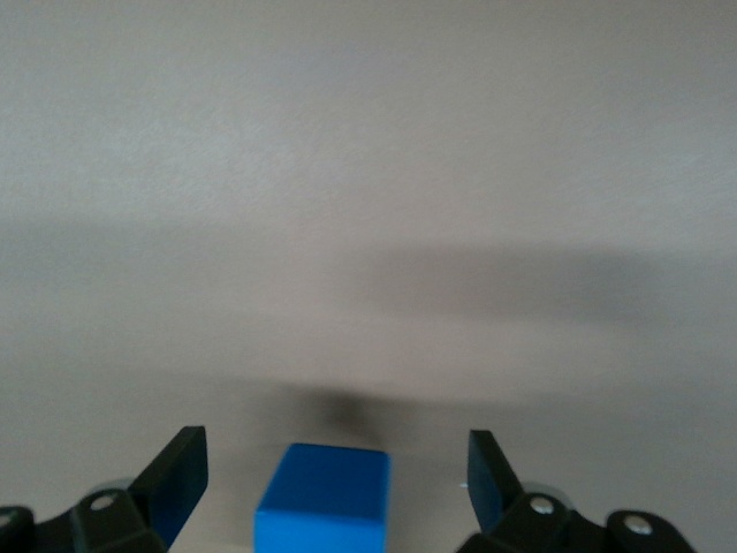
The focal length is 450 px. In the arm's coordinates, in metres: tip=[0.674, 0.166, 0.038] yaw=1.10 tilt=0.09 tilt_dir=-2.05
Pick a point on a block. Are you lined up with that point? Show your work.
Block: pixel (325, 497)
Where the gripper would land: (354, 398)
Error right in the image ≈ -0.008 m
Error up in the image ≈ -0.026 m
Image right, in the arm's axes = (cos(yaw), sin(yaw)) = (cos(1.10), sin(1.10)) = (0.454, 0.891)
Image up, in the arm's axes = (-sin(yaw), cos(yaw)) = (-0.891, 0.454)
Move = error right × image right + error up × image up = -0.008 × (0.454, 0.891) + (-0.026) × (-0.891, 0.454) = (0.020, -0.019) m
Goal = tip + move = (0.674, 0.166) + (0.020, -0.019) = (0.694, 0.147) m
Distance to move = √(0.020² + (-0.019)²) = 0.028 m
Lined up (within 0.02 m)? 0.028 ≥ 0.02, so no
